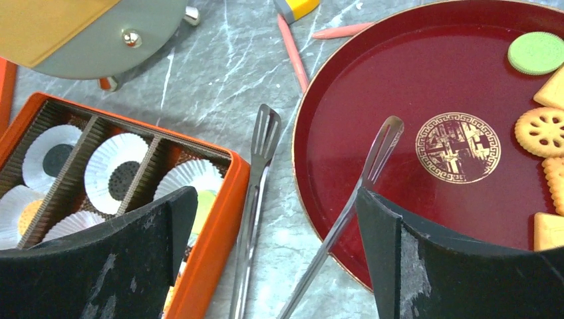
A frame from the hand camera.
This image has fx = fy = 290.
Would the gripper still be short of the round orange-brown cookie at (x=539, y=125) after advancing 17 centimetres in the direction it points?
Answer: No.
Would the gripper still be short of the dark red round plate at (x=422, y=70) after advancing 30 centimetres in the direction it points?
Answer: No.
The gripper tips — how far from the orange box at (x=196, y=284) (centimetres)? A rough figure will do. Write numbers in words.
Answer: Fifteen centimetres.
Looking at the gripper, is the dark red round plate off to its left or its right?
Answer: Right.
